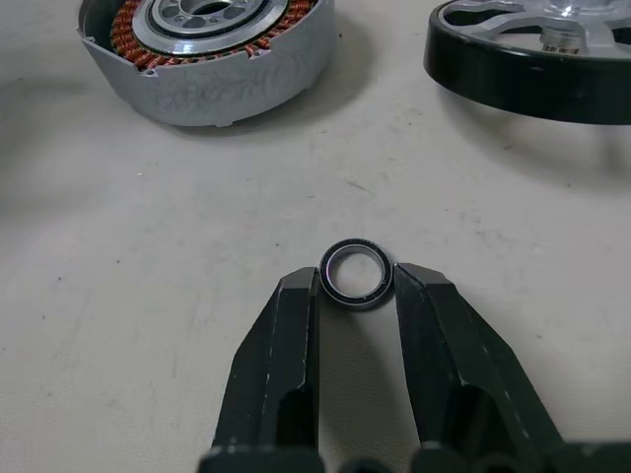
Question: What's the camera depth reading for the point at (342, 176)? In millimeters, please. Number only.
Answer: 130

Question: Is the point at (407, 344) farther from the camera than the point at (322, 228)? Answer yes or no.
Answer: No.

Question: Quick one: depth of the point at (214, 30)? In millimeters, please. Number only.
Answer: 133

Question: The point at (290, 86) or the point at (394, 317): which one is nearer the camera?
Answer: point at (394, 317)

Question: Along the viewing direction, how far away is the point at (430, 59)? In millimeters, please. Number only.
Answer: 119

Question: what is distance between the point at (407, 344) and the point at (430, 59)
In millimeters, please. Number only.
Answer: 87

